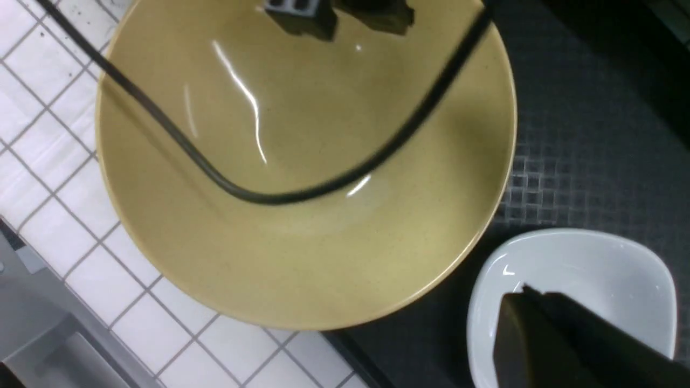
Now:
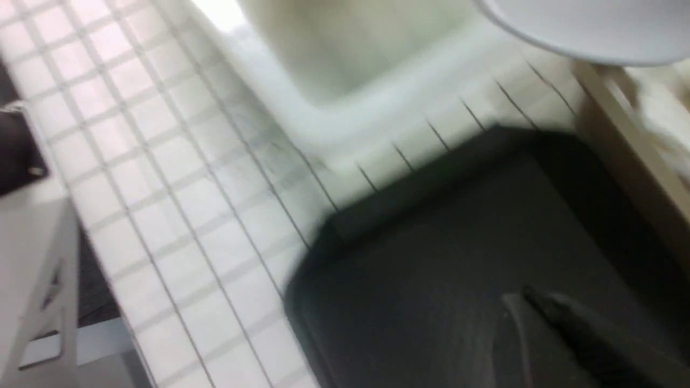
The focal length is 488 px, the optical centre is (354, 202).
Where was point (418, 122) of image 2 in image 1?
out of view
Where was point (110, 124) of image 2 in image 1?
out of view
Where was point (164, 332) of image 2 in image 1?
[53, 225]
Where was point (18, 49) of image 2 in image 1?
out of view
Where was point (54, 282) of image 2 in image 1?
out of view
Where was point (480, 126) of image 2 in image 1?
out of view
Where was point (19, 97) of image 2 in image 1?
out of view
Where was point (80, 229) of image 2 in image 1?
out of view
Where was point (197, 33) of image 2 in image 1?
out of view
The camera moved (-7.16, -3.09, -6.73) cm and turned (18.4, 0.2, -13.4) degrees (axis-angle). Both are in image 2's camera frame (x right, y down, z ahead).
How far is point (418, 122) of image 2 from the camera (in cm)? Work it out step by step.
Match in image 1: out of view, so can't triangulate
Estimated depth ~ 46.2 cm
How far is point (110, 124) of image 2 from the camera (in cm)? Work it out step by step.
Match in image 1: out of view, so can't triangulate
Estimated depth ~ 46.1 cm
